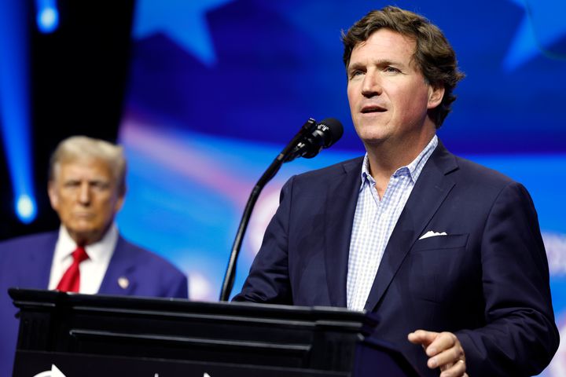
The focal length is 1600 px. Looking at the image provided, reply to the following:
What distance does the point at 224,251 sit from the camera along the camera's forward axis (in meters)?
8.60

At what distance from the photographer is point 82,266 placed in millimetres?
8977

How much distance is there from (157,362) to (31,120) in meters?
7.04

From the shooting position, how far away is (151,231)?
908 centimetres

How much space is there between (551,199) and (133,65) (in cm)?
328

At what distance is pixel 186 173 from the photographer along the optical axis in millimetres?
9000

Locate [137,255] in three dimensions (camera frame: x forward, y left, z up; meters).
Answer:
(8.98, 0.81, -0.38)

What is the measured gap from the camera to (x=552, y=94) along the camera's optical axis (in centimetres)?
742

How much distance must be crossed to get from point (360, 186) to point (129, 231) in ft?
13.9

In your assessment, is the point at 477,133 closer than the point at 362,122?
No

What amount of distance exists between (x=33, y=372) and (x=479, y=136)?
14.2ft

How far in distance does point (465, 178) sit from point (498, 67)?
289 cm

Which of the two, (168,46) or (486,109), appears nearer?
(486,109)

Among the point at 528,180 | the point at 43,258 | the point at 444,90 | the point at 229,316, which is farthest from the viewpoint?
the point at 43,258

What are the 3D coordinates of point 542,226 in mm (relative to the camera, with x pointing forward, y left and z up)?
(7152, -1159, -170)

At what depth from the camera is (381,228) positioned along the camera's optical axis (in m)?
4.87

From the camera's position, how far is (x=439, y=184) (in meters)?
4.86

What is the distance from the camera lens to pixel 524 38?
7.60 m

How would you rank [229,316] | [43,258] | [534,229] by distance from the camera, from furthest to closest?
1. [43,258]
2. [534,229]
3. [229,316]

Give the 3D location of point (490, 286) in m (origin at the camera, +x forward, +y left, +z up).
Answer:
(4.35, -0.56, -0.27)

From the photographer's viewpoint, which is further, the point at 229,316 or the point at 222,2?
the point at 222,2

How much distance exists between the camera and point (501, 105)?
25.1ft

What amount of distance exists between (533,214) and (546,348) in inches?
21.8
